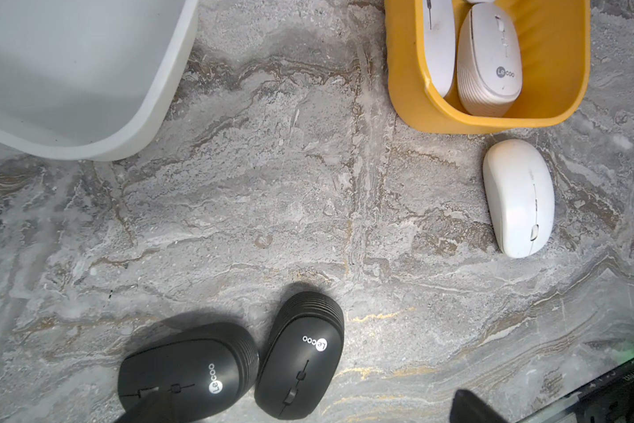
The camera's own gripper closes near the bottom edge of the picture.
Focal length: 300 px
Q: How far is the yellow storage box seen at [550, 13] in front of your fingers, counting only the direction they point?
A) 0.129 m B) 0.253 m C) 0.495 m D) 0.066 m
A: B
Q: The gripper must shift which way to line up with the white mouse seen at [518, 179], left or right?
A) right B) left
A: A
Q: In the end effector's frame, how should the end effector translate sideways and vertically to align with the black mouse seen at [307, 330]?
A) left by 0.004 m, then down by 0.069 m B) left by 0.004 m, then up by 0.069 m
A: A
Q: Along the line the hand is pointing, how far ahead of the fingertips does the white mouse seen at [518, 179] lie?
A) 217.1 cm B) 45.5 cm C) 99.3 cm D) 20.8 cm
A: D
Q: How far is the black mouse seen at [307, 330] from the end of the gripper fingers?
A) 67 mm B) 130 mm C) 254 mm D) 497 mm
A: B
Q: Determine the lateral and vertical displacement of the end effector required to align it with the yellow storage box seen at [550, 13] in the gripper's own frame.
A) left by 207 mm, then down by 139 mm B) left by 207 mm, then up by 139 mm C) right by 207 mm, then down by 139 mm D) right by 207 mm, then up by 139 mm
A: D
